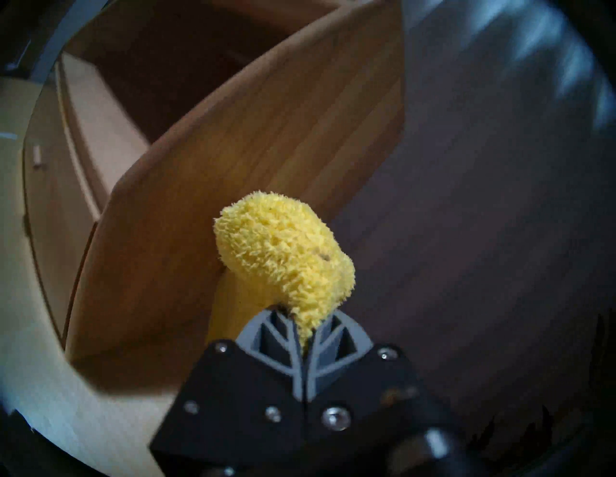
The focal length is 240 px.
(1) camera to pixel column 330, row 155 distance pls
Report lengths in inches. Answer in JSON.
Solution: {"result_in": 9.8}
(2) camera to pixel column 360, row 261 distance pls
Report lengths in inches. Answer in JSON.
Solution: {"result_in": 36.7}
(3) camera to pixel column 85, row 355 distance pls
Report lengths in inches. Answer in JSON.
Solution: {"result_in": 6.9}
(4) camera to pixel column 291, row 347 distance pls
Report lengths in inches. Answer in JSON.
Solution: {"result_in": 3.2}
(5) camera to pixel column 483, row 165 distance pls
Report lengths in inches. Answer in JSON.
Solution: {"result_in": 30.8}
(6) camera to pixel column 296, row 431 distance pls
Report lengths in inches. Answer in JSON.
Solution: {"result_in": 1.9}
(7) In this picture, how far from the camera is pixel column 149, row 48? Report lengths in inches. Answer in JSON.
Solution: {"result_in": 12.8}
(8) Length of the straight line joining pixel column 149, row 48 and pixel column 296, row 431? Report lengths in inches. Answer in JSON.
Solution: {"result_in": 21.0}
